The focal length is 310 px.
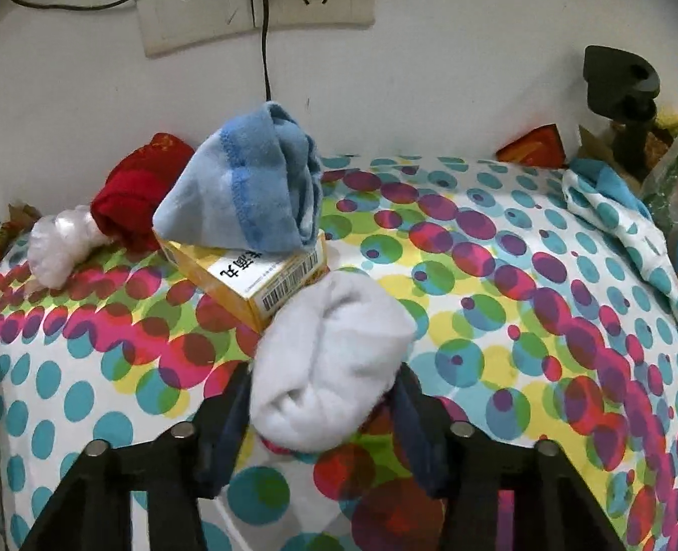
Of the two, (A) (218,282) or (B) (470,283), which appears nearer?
(A) (218,282)

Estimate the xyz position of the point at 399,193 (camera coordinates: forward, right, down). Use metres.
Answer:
(0.217, 0.044, -0.060)

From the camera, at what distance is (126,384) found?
0.391 ft

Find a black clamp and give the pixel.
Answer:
(623, 82)

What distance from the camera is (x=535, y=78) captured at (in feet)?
0.661

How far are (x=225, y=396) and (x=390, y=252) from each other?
0.122 m

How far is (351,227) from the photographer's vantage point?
191mm

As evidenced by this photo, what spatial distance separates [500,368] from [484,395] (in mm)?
17

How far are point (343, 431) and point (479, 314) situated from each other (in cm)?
9.7

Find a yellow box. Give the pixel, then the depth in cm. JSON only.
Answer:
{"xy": [267, 277], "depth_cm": 12.5}

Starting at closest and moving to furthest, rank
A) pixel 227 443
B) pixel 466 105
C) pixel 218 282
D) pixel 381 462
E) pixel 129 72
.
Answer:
1. pixel 227 443
2. pixel 381 462
3. pixel 218 282
4. pixel 129 72
5. pixel 466 105

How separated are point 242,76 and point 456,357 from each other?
0.768ft

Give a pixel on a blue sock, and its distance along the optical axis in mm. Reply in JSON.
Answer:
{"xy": [247, 192], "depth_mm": 107}

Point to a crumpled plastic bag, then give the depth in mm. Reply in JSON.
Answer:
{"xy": [61, 242], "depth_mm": 148}

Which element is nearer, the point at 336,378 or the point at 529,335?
the point at 336,378

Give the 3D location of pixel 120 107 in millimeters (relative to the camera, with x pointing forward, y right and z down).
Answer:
(180, -178, -144)

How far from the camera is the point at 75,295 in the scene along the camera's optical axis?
15.5 cm

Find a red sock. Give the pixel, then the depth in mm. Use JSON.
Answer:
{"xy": [137, 192], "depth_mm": 153}

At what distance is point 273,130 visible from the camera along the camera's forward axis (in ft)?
0.323

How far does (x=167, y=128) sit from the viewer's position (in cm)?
20.8

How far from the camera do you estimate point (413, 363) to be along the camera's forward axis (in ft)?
0.432

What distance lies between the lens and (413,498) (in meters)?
0.093
